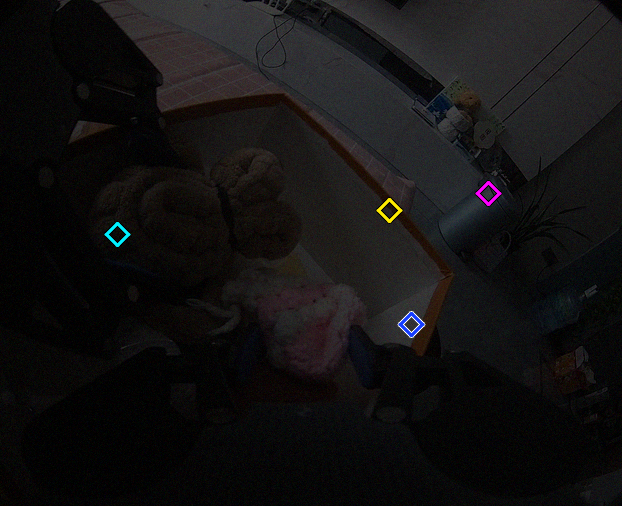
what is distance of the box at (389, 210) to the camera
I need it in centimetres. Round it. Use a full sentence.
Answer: Seen from the camera, the box at (389, 210) lies at a depth of 22 centimetres.
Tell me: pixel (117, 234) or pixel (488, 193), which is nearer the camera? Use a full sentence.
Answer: Between pixel (117, 234) and pixel (488, 193), the one more in the foreground is pixel (117, 234).
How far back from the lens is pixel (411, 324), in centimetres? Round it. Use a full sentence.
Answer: Pixel (411, 324) is at a depth of 20 centimetres.
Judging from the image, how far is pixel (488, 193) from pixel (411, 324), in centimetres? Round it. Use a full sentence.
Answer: As the crow flies, pixel (488, 193) to pixel (411, 324) is 124 centimetres.
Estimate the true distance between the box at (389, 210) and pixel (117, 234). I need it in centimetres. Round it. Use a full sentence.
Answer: The distance separating the box at (389, 210) and pixel (117, 234) is roughly 19 centimetres.
